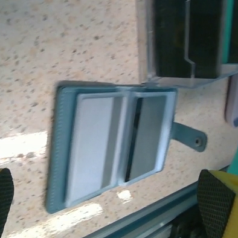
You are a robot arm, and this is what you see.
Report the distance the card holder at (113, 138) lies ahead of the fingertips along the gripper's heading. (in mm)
Roughly 102 millimeters.
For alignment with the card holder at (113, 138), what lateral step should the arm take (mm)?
Right by 8 millimeters.
